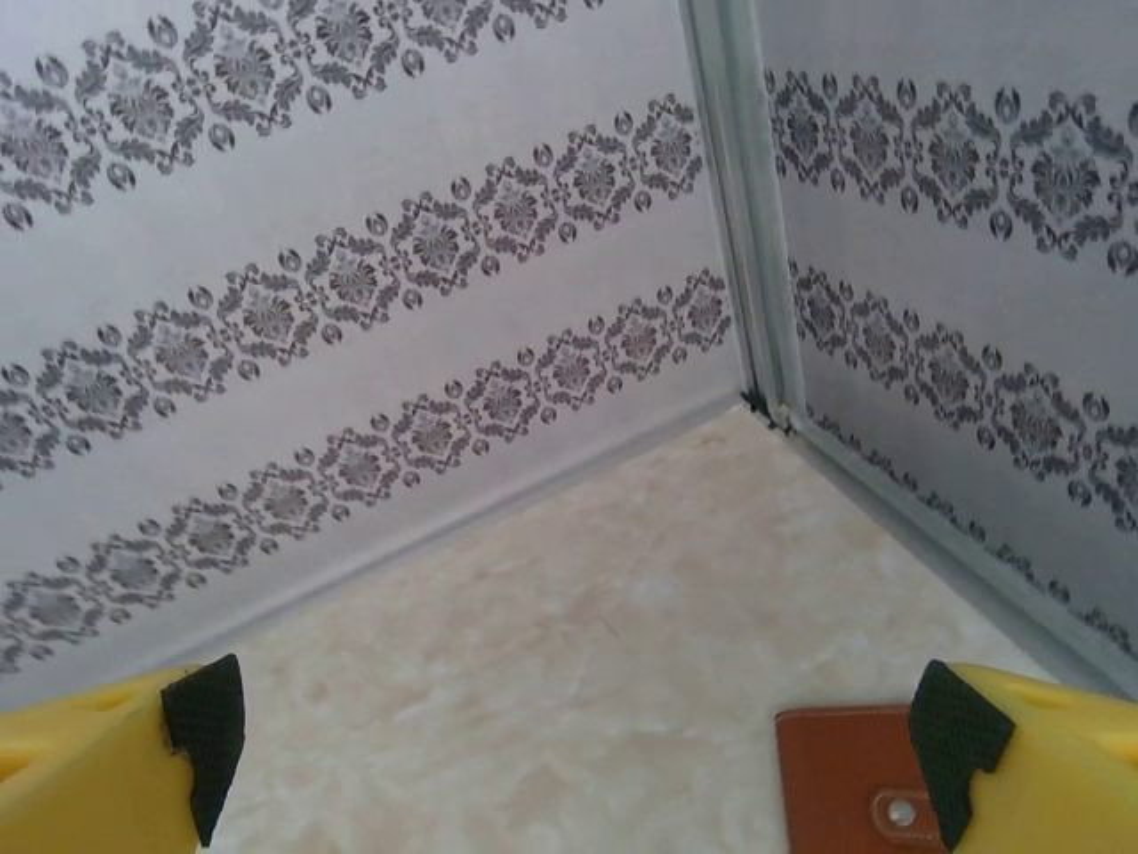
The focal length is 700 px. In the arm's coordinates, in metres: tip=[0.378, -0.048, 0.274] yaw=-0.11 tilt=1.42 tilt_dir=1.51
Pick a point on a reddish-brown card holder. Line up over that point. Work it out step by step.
Reddish-brown card holder: at (850, 783)
Where the gripper would land: below the picture
Offset right in the picture ~ 0.053 m
Offset up in the picture ~ 0.112 m
Picture right, in the arm's axes = (cos(yaw), sin(yaw)) = (cos(-0.11), sin(-0.11)) = (0.994, -0.110)
Picture up, in the arm's axes = (-sin(yaw), cos(yaw)) = (0.110, 0.994)
Move = offset right * picture right + offset up * picture up = 0.053 * (0.994, -0.110) + 0.112 * (0.110, 0.994) = (0.065, 0.105) m
New position = tip + move = (0.378, -0.048) + (0.065, 0.105) = (0.443, 0.057) m
Length of the move = sqrt(0.065**2 + 0.105**2) = 0.123 m
Already lined up (within 0.02 m)? 0.123 >= 0.02, so no
